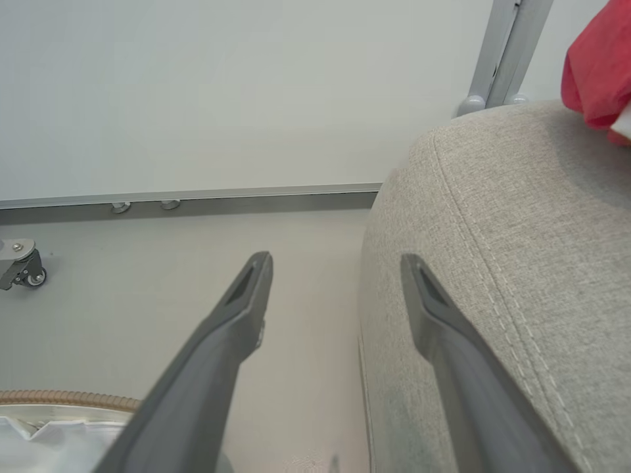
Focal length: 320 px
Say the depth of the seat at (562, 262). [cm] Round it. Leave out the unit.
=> 13
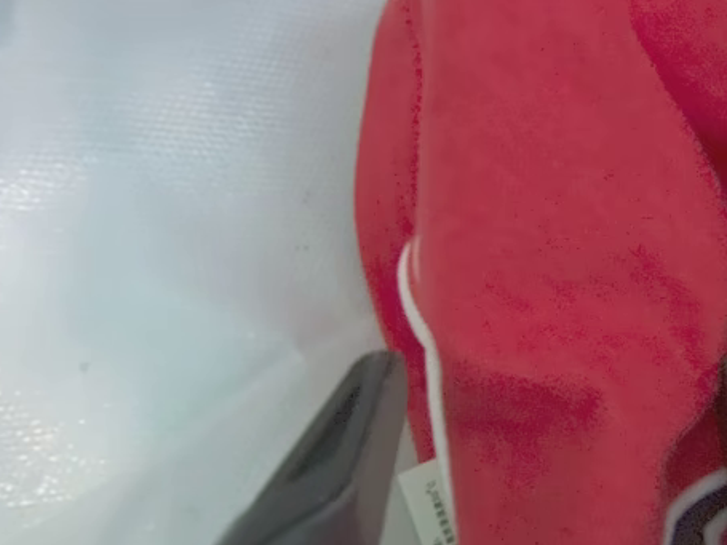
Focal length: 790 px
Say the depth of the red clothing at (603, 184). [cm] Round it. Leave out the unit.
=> 9
